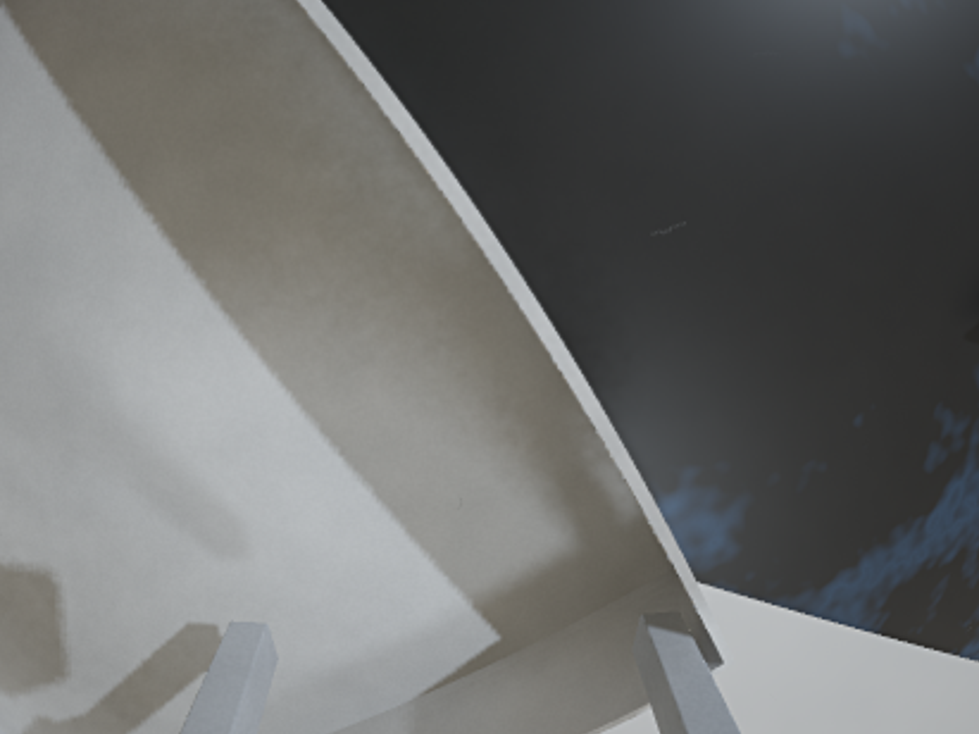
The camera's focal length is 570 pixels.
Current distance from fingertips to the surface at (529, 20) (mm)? 116
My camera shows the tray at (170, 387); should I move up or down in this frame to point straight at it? up
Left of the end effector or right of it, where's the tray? left
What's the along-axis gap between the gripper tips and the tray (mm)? 21
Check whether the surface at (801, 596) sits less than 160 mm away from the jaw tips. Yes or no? Yes.
